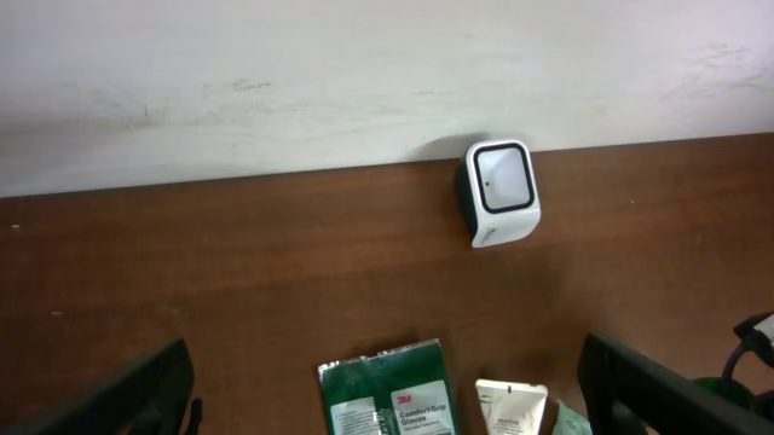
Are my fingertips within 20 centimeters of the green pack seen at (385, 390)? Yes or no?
No
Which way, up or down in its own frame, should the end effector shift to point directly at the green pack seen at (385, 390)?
Down
